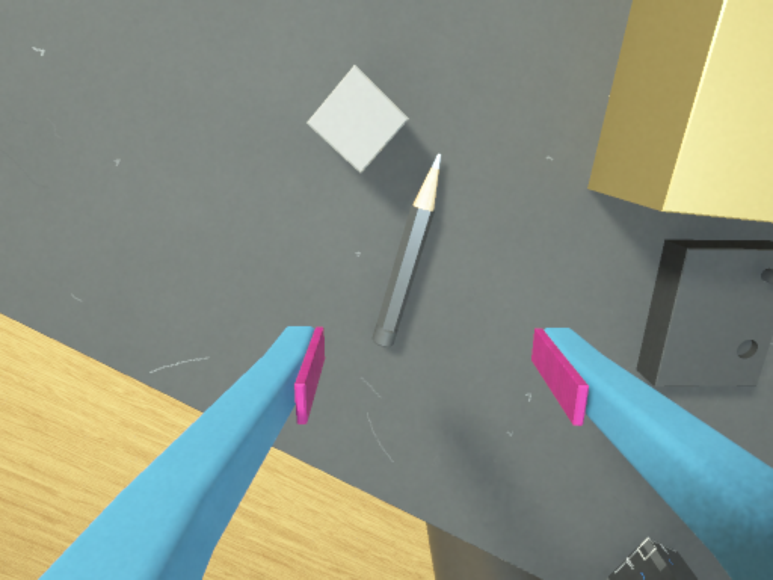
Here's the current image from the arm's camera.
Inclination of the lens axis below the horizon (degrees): 70°
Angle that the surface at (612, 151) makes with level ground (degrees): 90°
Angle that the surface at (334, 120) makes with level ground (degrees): 0°
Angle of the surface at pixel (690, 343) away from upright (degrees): 90°
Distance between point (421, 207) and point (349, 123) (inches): 1.9 inches
